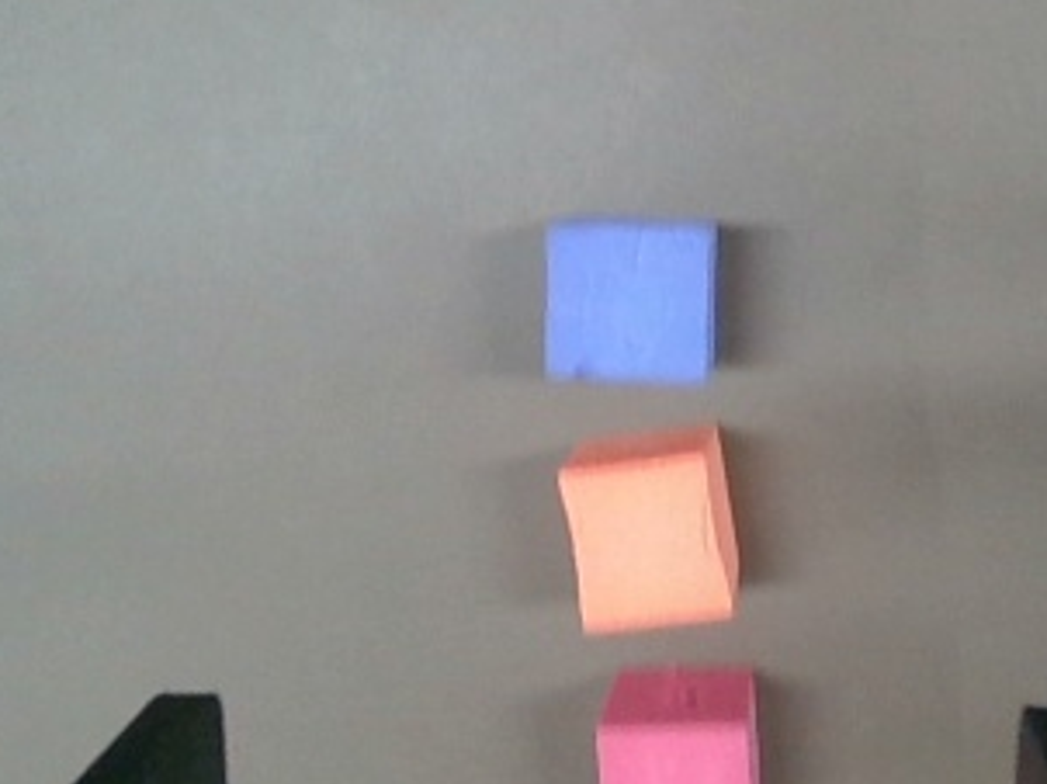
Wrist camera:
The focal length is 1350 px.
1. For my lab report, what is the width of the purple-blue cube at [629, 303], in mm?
64 mm
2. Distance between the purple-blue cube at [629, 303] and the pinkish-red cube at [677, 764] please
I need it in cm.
18.2 cm
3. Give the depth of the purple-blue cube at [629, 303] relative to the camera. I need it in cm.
51.0 cm
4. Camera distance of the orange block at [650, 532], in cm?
51.7 cm
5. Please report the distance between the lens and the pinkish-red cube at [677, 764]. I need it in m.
0.525 m
